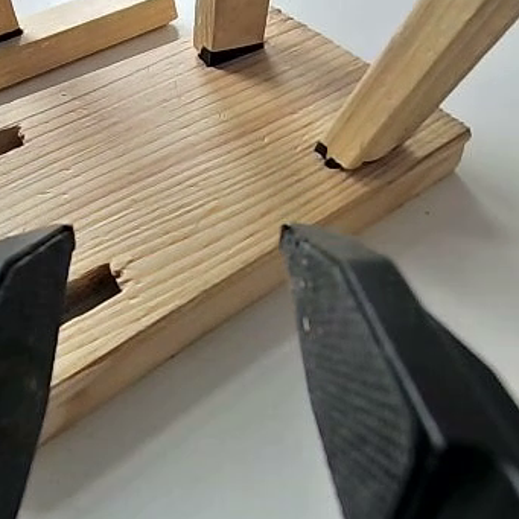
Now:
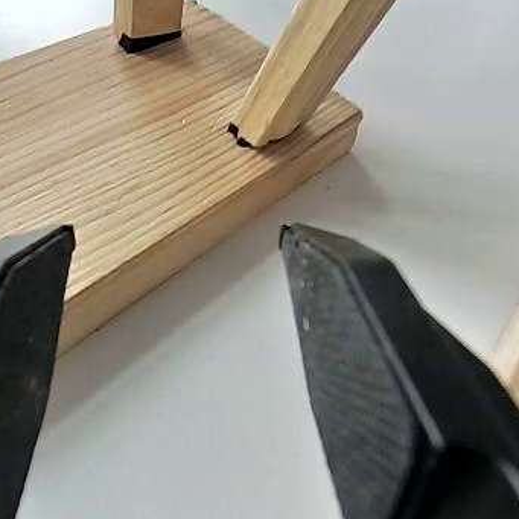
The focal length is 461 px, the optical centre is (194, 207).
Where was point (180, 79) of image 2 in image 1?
[262, 94]
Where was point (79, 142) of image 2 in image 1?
[158, 160]
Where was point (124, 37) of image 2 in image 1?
[204, 50]
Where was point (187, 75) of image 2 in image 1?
[270, 89]
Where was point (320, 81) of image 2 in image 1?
[426, 101]
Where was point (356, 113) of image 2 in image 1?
[464, 131]
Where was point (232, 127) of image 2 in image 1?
[320, 146]
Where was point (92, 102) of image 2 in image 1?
[170, 118]
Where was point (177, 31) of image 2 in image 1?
[259, 42]
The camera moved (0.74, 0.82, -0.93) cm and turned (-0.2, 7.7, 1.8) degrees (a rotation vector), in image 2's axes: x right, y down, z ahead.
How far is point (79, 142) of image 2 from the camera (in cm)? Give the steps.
Match in image 1: (158, 160)
Lens distortion: small
With the camera's turn undone = (158, 160) rotated by (0.2, -7.7, -1.8) degrees = (93, 160)
Disparity in y = 160 - 142 = 18 px
Pixels from centre = 160 - 207 = -47 px
Depth = (focal length * move down - pixels from centre * move ahead) / disparity = (461 * 0.82 - (-47) * (-0.93)) / 18 = (378.02 - 43.71) / 18 = 334.31 / 18 = 18.6 cm
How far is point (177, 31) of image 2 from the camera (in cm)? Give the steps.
Match in image 1: (259, 42)
Lens distortion: small
With the camera's turn undone = (259, 42) rotated by (0.2, -7.7, -1.8) degrees = (191, 41)
Disparity in x = 191 - 177 = 14 px
Pixels from centre = 191 - 194 = -3 px
Depth = (focal length * move right - pixels from centre * move ahead) / disparity = (461 * 0.74 - (-3) * (-0.93)) / 14 = (341.14 - 2.79) / 14 = 338.35 / 14 = 24.2 cm
